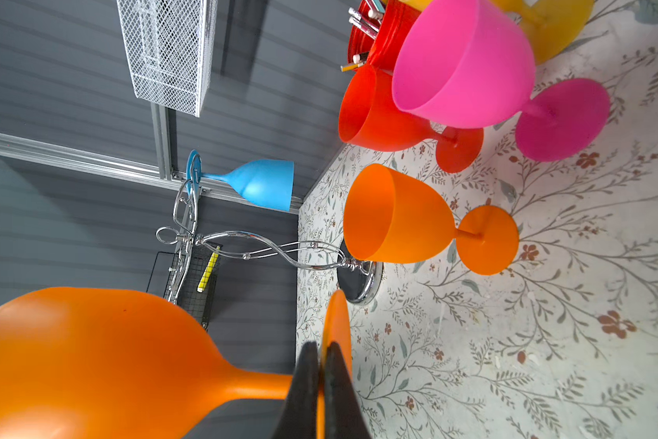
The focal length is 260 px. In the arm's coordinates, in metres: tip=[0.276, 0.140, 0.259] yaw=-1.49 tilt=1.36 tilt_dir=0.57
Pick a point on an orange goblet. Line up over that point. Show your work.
Orange goblet: pixel (399, 220)
Where the gripper would land: (645, 368)
Error right in the image: about -0.040 m
Error up in the image: about 0.093 m
Image right, in the arm's axes = (cos(yaw), sin(yaw)) = (cos(-1.49), sin(-1.49)) = (0.081, -0.997)
Image up, in the arm's axes = (-sin(yaw), cos(yaw)) = (0.997, 0.081)
Move = error right * image right + error up * image up = -0.040 * (0.081, -0.997) + 0.093 * (0.997, 0.081) = (0.089, 0.047) m
New position = tip + move = (0.276, 0.140) + (0.089, 0.047) = (0.365, 0.187) m
Length of the move = sqrt(0.089^2 + 0.047^2) = 0.101 m
Lined up before the move (within 0.02 m)? 0.101 >= 0.02, so no
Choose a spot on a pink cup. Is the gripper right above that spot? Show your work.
Pink cup: pixel (463, 74)
Where the gripper would land: (645, 368)
Error right in the image: about 0.047 m, after correcting for the viewing angle (in raw pixels, the point is left of the landing spot)
Error up in the image: about 0.149 m
Image right, in the arm's axes = (cos(yaw), sin(yaw)) = (cos(-1.49), sin(-1.49)) = (0.081, -0.997)
Image up, in the arm's axes = (-sin(yaw), cos(yaw)) = (0.997, 0.081)
Move = error right * image right + error up * image up = 0.047 * (0.081, -0.997) + 0.149 * (0.997, 0.081) = (0.152, -0.035) m
New position = tip + move = (0.276, 0.140) + (0.152, -0.035) = (0.428, 0.105) m
Length of the move = sqrt(0.152^2 + (-0.035)^2) = 0.156 m
Lined up (within 0.02 m)? 0.156 >= 0.02, so no
